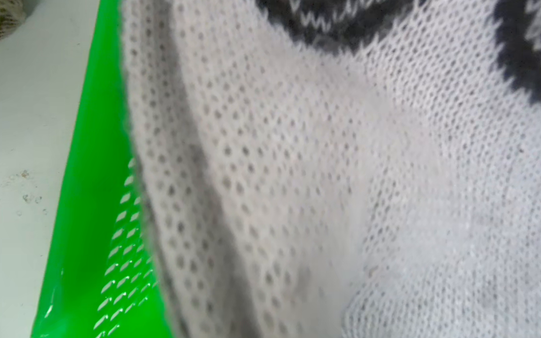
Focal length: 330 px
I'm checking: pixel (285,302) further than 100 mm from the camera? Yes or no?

No

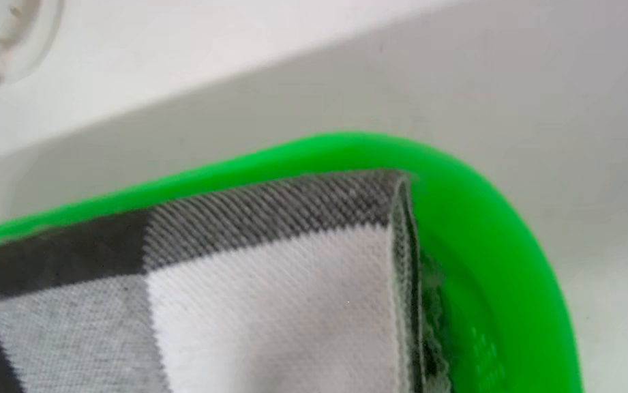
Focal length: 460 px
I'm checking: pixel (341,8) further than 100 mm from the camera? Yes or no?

Yes

